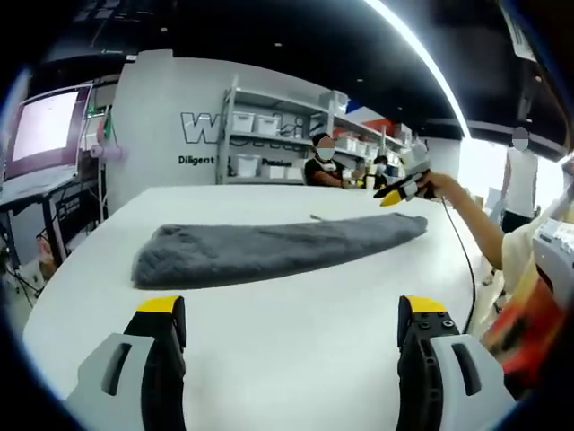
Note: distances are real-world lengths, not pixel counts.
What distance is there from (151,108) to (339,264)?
114.10 inches

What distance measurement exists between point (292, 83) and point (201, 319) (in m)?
3.56

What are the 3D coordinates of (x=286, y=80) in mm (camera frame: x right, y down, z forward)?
(-68, -2319, 2694)

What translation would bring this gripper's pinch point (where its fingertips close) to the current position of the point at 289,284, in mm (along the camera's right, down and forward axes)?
(1, 33, 96)

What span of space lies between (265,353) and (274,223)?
0.34 m

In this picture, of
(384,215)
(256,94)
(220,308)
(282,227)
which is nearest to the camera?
(220,308)

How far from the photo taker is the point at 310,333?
145 mm

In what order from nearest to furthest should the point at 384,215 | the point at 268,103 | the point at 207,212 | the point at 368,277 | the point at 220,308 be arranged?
the point at 220,308 → the point at 368,277 → the point at 207,212 → the point at 384,215 → the point at 268,103

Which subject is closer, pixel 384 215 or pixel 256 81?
pixel 384 215

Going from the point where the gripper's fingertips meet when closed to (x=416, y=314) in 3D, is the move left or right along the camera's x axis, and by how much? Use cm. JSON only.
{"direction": "right", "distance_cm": 6.9}

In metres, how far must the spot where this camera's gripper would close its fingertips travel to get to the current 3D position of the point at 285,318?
0.06

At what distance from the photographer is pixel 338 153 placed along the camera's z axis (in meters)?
3.71

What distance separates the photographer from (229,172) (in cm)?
235.6

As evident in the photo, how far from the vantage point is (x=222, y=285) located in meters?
0.20

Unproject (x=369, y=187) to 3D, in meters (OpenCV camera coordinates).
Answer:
(0.690, -0.243, 1.562)

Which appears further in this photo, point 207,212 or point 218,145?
point 218,145

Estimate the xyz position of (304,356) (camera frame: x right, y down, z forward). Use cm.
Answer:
(1.1, 11.2, 11.9)

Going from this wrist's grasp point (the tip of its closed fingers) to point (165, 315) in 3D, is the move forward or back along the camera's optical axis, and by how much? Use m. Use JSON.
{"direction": "back", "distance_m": 0.051}

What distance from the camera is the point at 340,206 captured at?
73.1 cm

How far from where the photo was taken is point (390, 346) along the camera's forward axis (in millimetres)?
123

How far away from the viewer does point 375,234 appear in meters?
0.37

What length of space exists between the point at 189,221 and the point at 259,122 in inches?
81.64

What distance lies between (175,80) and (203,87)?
463 mm

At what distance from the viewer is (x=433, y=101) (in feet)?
8.84

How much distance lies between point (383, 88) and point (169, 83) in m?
3.72

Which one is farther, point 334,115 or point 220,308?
point 334,115

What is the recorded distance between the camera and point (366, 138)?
4005 millimetres
